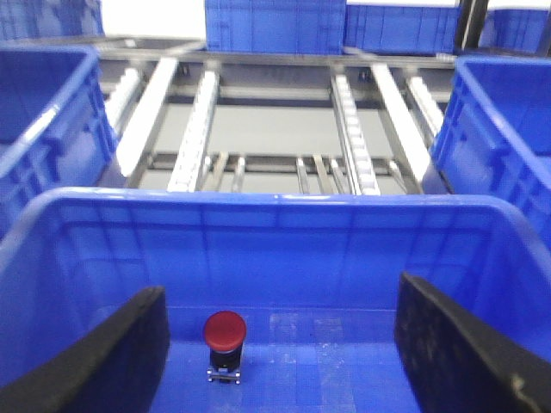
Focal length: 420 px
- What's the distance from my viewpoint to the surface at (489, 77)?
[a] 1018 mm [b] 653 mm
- b
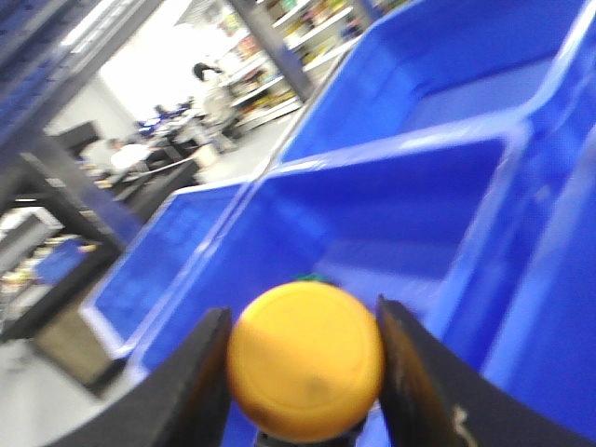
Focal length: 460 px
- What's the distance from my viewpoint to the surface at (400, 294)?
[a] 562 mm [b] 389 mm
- a
